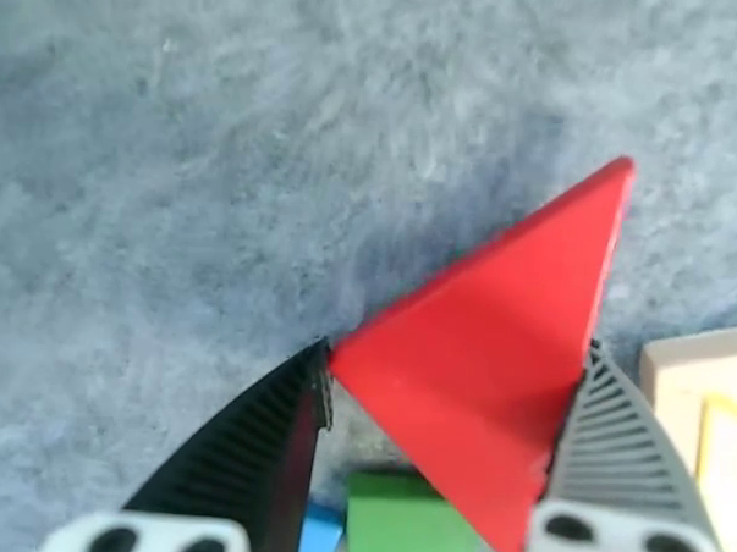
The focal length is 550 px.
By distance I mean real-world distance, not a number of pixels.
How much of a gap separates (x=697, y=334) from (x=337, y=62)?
91mm

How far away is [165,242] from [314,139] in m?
0.036

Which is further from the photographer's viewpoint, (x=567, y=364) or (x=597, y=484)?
(x=567, y=364)

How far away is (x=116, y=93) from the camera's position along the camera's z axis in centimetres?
9.2

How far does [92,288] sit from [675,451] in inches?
4.31

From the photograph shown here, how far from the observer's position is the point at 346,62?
3.47 inches

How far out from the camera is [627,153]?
95 mm

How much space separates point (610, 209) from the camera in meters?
0.087

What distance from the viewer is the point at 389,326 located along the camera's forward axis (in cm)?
10.7

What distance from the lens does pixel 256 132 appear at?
95 mm

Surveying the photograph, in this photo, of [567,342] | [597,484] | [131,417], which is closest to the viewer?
[597,484]

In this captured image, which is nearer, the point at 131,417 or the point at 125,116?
the point at 125,116

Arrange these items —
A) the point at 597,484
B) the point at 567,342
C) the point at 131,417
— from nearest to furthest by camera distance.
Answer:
the point at 597,484, the point at 567,342, the point at 131,417

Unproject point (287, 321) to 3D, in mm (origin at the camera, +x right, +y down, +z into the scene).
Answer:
(-17, 10, 116)

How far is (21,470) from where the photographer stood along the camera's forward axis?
0.144 meters

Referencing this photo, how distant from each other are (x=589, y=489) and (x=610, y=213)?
0.042 meters

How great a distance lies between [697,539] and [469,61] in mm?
73

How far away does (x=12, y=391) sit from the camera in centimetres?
12.9

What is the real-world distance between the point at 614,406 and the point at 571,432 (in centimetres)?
1.1

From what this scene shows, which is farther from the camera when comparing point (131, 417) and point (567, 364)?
point (131, 417)

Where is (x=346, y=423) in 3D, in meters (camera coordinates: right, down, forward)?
(-0.005, 0.035, 0.132)

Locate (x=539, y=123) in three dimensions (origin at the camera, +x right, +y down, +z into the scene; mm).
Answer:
(29, -25, 93)

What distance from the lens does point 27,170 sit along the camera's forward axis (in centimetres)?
9.9
